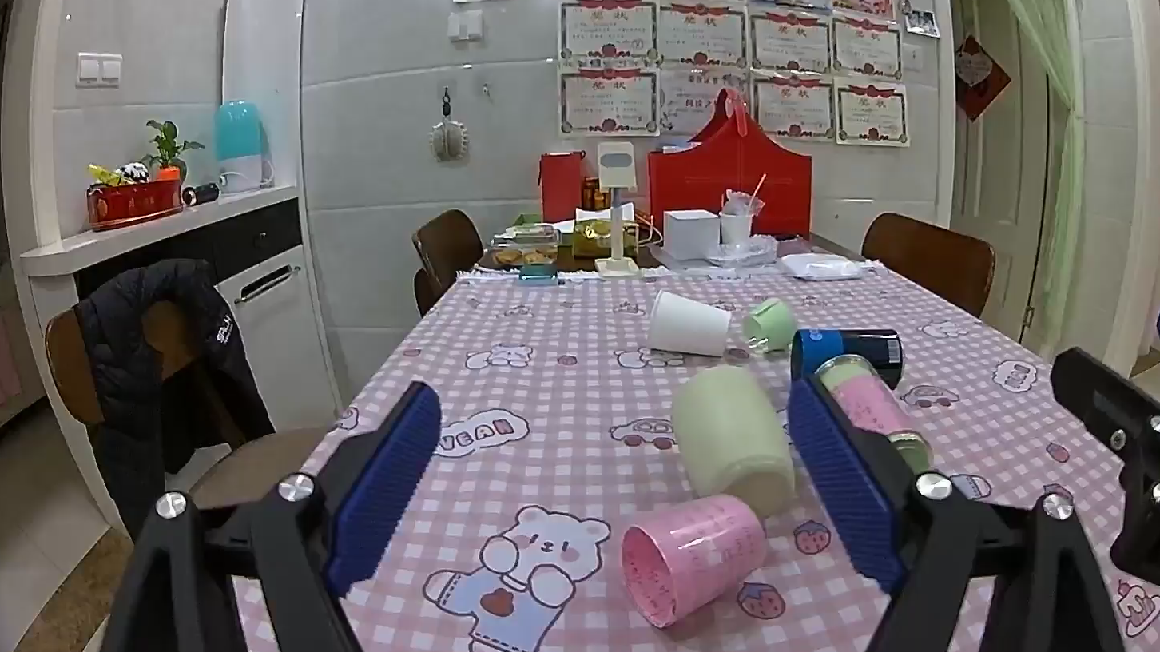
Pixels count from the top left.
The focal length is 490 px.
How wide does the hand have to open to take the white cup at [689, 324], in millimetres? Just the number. 62
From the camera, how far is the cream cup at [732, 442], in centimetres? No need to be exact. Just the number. 29
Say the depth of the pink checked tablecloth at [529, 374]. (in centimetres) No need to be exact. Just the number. 52
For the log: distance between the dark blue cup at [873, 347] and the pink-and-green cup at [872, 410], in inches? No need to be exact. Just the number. 5
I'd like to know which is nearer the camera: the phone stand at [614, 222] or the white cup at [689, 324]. white cup
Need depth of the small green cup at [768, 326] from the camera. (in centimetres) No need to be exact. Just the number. 54
